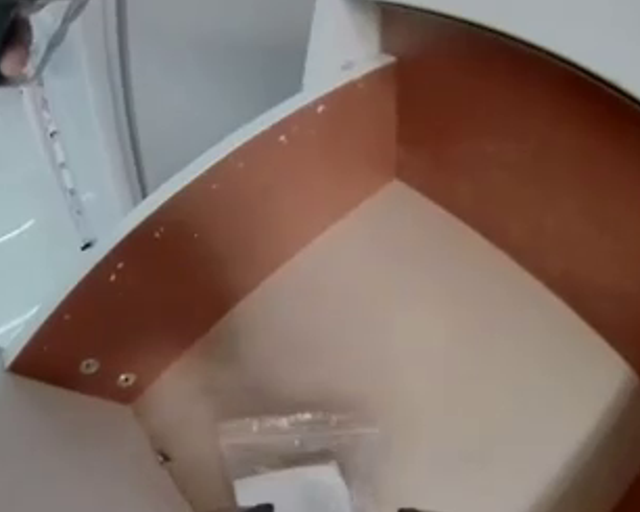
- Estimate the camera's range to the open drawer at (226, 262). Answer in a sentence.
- It's 18.0 centimeters away.
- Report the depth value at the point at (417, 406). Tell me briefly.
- About 15.9 centimeters from the camera.
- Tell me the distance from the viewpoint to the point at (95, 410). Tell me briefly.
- 14.4 centimeters or so.
